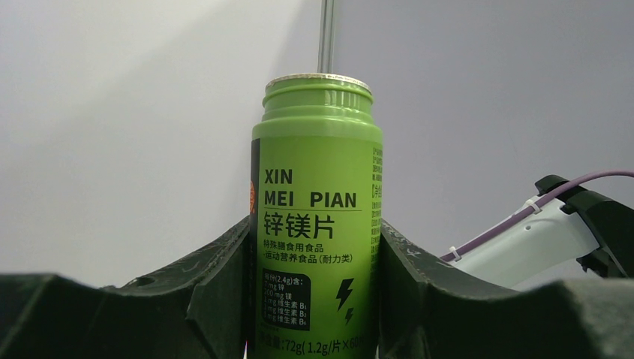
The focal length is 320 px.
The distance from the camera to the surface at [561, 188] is 13 inches.
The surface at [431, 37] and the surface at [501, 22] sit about 6 inches from each other.
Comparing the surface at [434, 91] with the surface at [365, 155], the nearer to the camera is the surface at [365, 155].
